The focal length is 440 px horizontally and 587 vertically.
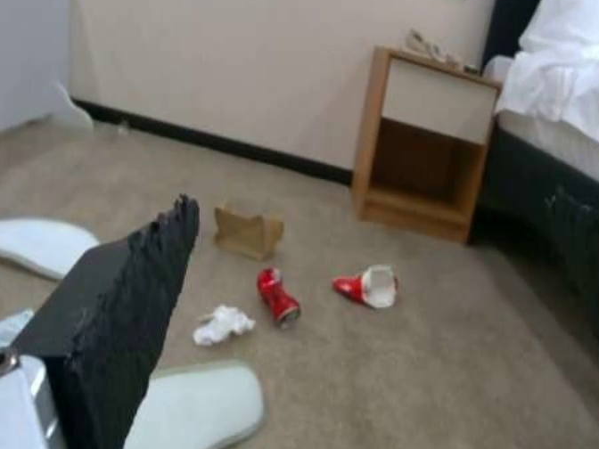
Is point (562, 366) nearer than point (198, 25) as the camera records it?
Yes

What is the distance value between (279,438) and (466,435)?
13.38 inches

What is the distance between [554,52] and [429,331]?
2.595 ft

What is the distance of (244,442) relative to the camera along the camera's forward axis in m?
0.656

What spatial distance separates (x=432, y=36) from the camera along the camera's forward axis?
66.75 inches

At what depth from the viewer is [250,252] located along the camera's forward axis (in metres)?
1.128

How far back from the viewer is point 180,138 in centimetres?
180.7

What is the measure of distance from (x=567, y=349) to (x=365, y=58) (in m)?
1.088

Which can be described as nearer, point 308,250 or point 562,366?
point 562,366

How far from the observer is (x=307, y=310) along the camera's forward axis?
3.221ft

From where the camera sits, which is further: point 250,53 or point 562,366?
point 250,53

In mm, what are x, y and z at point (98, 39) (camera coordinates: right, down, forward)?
(-759, -531, 1721)

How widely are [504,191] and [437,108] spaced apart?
30.8cm

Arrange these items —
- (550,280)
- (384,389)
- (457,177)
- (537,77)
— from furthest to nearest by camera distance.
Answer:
(457,177) > (550,280) > (537,77) > (384,389)

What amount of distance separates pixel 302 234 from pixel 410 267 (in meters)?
0.333

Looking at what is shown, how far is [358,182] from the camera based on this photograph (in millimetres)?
1625

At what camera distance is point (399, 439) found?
28.17 inches

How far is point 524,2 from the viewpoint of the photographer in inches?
60.04

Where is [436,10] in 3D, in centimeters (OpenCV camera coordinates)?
(54.8, -64.3, 167.1)

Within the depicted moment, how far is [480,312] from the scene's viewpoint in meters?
1.139

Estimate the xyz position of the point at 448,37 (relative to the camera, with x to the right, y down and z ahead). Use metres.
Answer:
(0.608, -0.570, 1.696)

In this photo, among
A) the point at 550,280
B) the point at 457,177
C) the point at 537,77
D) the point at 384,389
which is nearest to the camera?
the point at 384,389

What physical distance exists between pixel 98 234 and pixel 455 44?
139.8cm
